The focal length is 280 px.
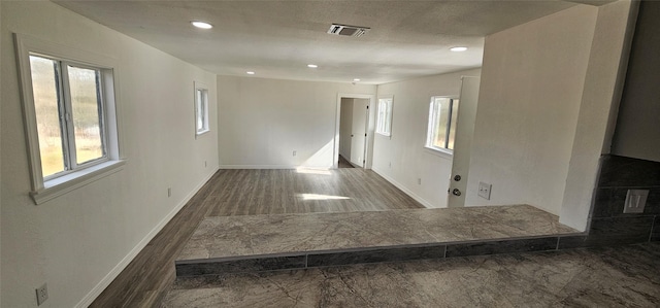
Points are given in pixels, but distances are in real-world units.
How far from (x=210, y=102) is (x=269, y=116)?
1.38m

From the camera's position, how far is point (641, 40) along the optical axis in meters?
1.22

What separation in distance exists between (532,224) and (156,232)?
3.71 metres

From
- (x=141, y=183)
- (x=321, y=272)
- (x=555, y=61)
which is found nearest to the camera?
(x=321, y=272)

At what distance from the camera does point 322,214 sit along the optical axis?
5.19 ft

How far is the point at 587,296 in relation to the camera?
1.08 meters

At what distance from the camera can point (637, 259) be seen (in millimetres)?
1365

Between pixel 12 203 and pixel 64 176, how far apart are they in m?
0.51

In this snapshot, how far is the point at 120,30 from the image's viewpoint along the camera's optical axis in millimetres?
2469

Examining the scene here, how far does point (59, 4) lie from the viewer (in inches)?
71.9

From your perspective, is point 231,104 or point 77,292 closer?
point 77,292

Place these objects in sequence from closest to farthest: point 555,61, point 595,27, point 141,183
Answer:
point 595,27, point 555,61, point 141,183

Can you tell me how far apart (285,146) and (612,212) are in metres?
6.25

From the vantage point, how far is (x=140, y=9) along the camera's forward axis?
1880mm

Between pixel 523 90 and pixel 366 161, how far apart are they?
18.9 feet

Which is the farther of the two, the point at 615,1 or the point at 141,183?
the point at 141,183

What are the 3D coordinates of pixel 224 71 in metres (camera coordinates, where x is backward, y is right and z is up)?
(-5.64, -2.12, 1.66)

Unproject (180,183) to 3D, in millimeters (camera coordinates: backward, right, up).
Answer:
(-4289, -2274, -456)

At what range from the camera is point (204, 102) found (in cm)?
588

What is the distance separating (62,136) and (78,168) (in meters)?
0.27

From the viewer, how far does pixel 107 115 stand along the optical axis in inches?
98.3

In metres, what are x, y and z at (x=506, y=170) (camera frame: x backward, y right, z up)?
(-2.03, 1.28, -0.12)

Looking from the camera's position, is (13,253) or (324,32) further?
(324,32)
